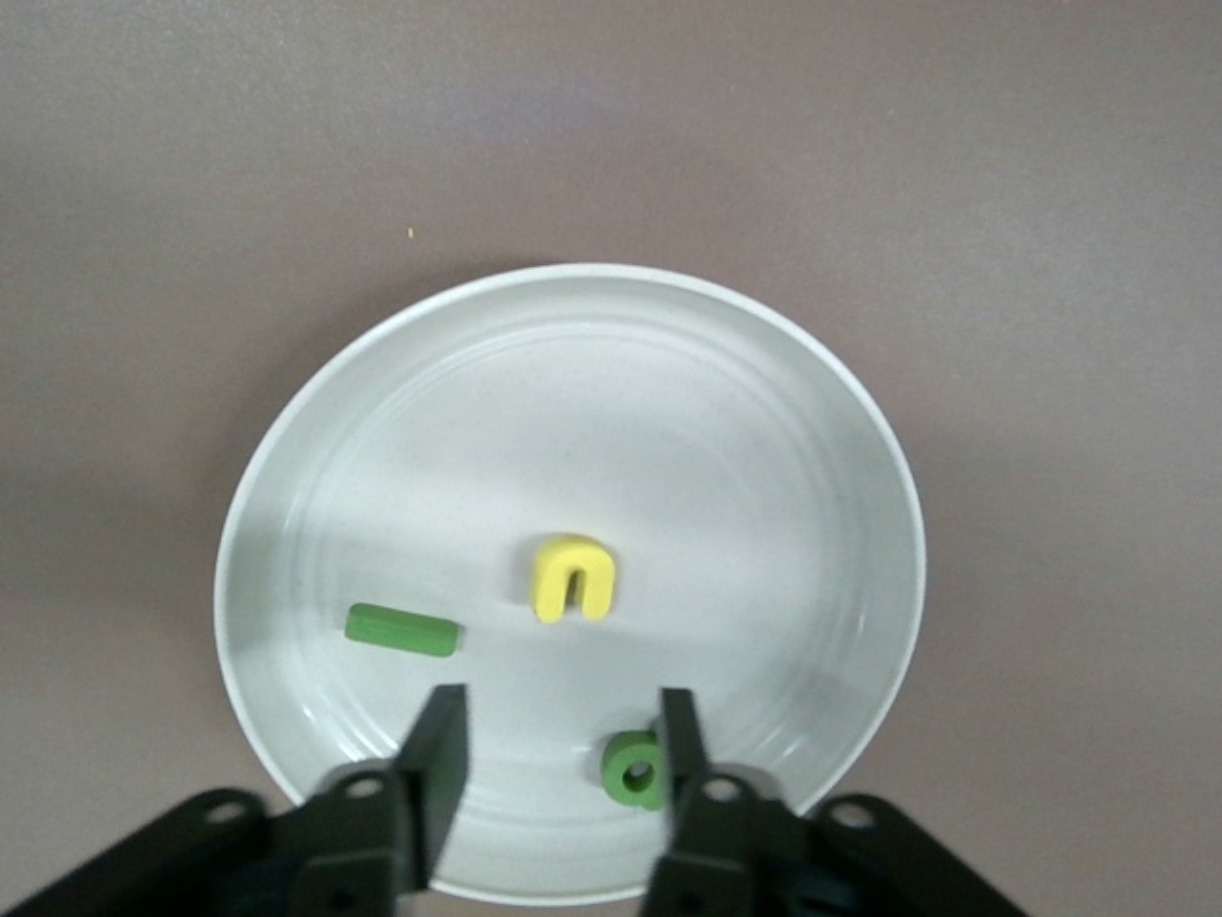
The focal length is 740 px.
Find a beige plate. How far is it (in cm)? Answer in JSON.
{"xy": [308, 480], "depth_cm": 19.3}
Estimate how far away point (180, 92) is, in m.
0.176
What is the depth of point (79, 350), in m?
0.190
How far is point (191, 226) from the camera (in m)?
0.186
